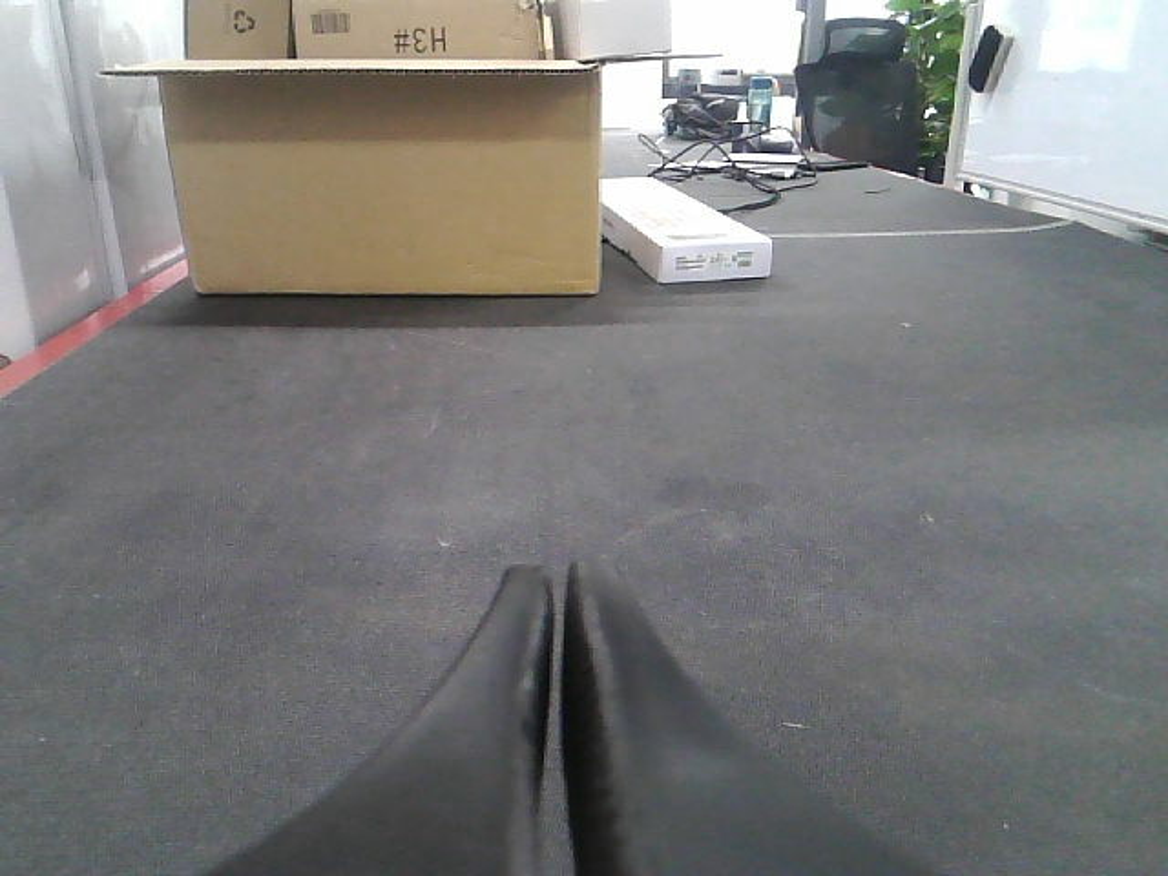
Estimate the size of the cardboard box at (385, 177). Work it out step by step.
Real size ≈ 44.0 cm
Edges: (174, 177), (597, 177)
Size in pixels = 597 − 174 = 423 px
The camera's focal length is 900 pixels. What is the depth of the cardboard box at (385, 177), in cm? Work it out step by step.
Distance = focal length × real size / size in pixels = 900 × 44.0 / 423 = 93.6 cm
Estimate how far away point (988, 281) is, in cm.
105.0
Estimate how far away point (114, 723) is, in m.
0.365
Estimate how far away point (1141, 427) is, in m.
0.645
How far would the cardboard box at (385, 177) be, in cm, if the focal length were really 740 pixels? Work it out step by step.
Distance = focal length × real size / size in pixels = 740 × 44.0 / 423 = 77.0 cm
